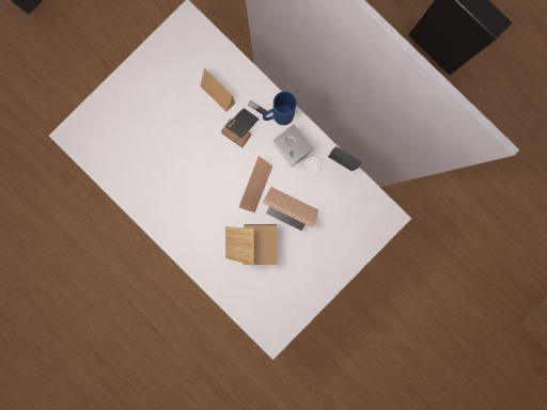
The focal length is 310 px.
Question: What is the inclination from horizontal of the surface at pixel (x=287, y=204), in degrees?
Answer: 54°.

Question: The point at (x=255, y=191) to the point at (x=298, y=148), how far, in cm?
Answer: 17.8cm.

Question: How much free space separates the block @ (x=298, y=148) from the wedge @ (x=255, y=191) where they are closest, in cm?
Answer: 4.2cm.

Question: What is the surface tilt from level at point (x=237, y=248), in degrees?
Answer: 54°.

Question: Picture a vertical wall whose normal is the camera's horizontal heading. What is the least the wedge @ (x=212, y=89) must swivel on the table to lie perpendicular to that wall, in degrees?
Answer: 46°.

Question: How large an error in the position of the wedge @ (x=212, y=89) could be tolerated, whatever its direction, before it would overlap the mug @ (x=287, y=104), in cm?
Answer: 10.7cm.

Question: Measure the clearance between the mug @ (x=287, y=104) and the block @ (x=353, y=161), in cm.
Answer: 15.5cm.

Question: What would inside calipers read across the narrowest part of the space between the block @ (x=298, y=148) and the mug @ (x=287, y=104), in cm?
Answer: 2.2cm.

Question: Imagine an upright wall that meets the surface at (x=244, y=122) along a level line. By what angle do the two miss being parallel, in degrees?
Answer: 60°.

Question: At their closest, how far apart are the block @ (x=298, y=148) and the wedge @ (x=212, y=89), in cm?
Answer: 17.8cm.

